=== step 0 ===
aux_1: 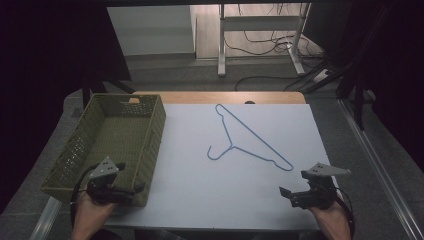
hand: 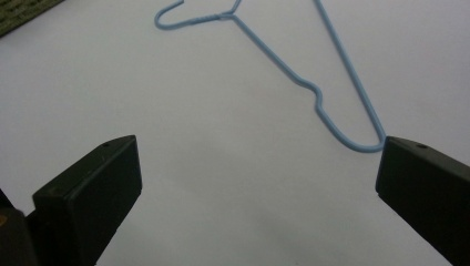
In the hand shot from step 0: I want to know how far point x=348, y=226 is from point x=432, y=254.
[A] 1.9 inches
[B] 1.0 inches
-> [A]
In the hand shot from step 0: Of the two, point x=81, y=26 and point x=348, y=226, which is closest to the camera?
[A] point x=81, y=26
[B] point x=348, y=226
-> [B]
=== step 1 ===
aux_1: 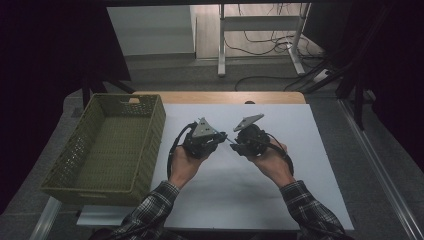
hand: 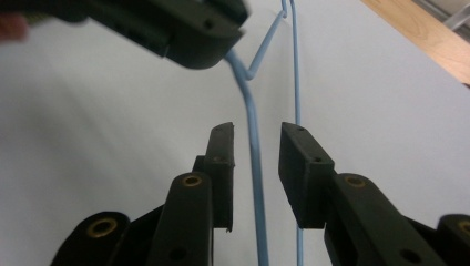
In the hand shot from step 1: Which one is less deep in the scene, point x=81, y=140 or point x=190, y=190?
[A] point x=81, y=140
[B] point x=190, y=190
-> [B]
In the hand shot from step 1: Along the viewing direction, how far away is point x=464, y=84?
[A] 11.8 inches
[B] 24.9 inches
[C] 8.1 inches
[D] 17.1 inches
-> [A]
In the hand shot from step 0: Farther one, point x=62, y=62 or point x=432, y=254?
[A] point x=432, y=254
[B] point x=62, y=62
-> [B]
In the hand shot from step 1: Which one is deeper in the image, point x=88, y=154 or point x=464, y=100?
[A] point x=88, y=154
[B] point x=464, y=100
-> [B]
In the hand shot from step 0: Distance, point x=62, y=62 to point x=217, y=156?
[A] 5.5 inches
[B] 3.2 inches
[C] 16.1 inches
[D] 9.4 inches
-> [D]
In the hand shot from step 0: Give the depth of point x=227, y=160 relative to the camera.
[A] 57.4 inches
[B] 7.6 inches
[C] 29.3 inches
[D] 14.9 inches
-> [B]
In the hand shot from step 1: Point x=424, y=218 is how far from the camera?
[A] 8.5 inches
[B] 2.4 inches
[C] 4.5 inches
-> [A]
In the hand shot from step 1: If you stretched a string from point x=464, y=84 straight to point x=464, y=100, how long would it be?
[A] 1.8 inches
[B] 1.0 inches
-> [A]
